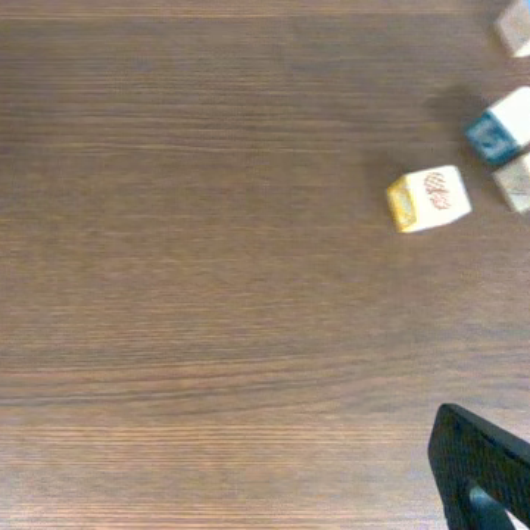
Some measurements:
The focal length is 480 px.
Q1. How far in the gripper's pointing direction does the pale block at 429,200 lie beyond the fingertips? Report lengths in centimeters. A rough figure will do. Say it as you would aloud.
A1. Twenty centimetres

Q2. how far left or right do the fingers have to go to be in line with the pale block at 429,200
Report lengths in centimeters. A rough figure will do. Say it as you would aloud.
A2. Right fourteen centimetres

